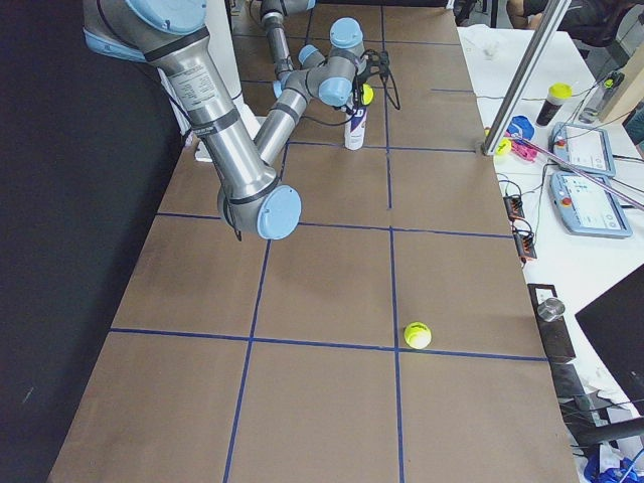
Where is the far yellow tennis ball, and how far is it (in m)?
(418, 335), 0.970 m
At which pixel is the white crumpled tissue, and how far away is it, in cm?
(490, 48), 203.4 cm
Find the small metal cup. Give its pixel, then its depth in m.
(549, 309), 1.077 m
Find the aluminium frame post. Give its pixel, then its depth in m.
(552, 15), 1.016 m
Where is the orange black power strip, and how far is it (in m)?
(525, 246), 1.278 m
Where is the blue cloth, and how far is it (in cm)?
(520, 125), 168.5 cm
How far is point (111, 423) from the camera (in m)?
0.905
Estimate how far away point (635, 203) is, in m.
1.383
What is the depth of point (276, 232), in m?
0.784
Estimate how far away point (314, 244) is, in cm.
120.0
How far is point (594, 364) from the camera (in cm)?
107.9
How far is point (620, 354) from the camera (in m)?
0.881
